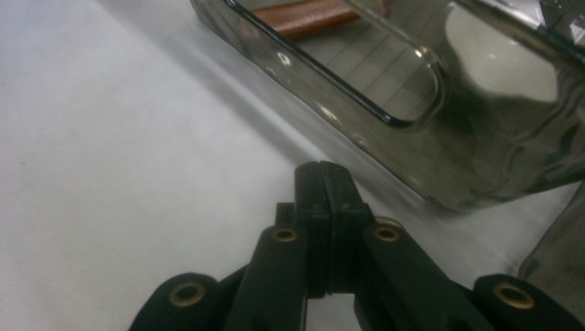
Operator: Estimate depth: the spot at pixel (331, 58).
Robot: 5.3 in
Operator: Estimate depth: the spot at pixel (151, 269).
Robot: 4.3 in
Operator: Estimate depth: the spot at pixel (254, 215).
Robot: 4.5 in
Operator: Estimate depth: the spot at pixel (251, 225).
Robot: 4.5 in
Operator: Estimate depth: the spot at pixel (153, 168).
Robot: 4.8 in
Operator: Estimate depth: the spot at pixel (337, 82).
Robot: 3.7 in
